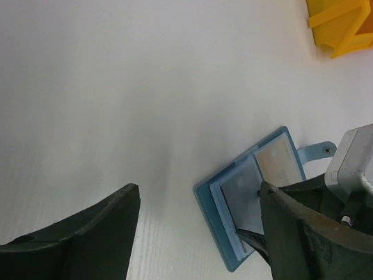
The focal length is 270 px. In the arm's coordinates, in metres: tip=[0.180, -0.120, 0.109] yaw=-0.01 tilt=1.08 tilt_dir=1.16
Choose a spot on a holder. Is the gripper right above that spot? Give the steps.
Holder: at (225, 210)
Spot straight below the gripper: (131, 185)
Gap right in the picture ~ 0.097 m
Gap up in the picture ~ -0.028 m
Picture right, in the arm's axes = (cos(yaw), sin(yaw)) = (cos(-0.01), sin(-0.01)) = (1.000, -0.010)
Picture up, in the arm's axes = (-sin(yaw), cos(yaw)) = (0.010, 1.000)
Move = gap right * picture right + gap up * picture up = 0.097 * (1.000, -0.010) + (-0.028) * (0.010, 1.000) = (0.097, -0.029) m
Target = tip + move = (0.180, -0.120) + (0.097, -0.029) = (0.277, -0.149) m
Length of the move = sqrt(0.097**2 + (-0.029)**2) = 0.101 m
Lined up (within 0.02 m)? 0.101 >= 0.02, so no
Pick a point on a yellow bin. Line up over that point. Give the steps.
Yellow bin: at (343, 19)
Spot straight below the gripper: (131, 185)
Gap right in the picture ~ 0.257 m
Gap up in the picture ~ 0.208 m
Picture right, in the arm's axes = (cos(yaw), sin(yaw)) = (cos(-0.01), sin(-0.01)) = (1.000, -0.010)
Picture up, in the arm's axes = (-sin(yaw), cos(yaw)) = (0.010, 1.000)
Move = gap right * picture right + gap up * picture up = 0.257 * (1.000, -0.010) + 0.208 * (0.010, 1.000) = (0.259, 0.205) m
Target = tip + move = (0.180, -0.120) + (0.259, 0.205) = (0.439, 0.085) m
Length of the move = sqrt(0.259**2 + 0.205**2) = 0.330 m
Lined up already (within 0.02 m)? 0.330 >= 0.02, so no
